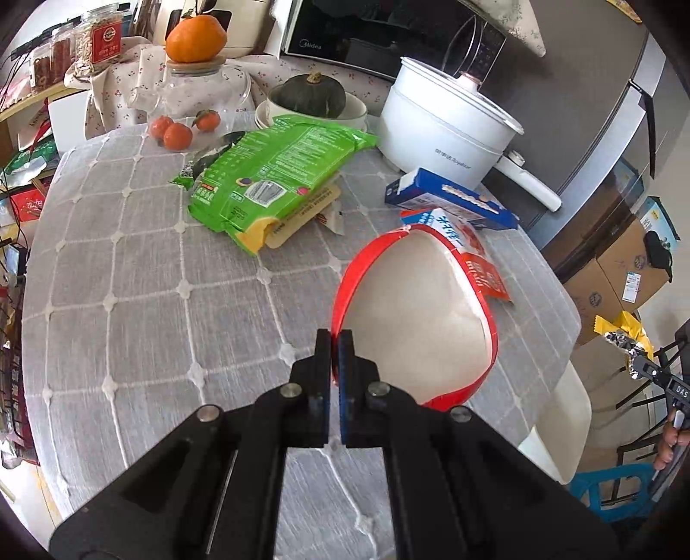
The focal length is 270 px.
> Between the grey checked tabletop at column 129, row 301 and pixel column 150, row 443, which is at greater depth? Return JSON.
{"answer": "grey checked tabletop at column 129, row 301"}
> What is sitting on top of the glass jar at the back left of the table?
an orange pumpkin-like or persimmon-like item
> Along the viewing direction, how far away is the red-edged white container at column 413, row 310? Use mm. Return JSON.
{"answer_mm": 144}
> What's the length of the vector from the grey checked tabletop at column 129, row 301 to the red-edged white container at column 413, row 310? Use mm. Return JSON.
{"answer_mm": 196}
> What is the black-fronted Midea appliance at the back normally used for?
It is normally used for heating or cooking food.
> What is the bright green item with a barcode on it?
a plastic package
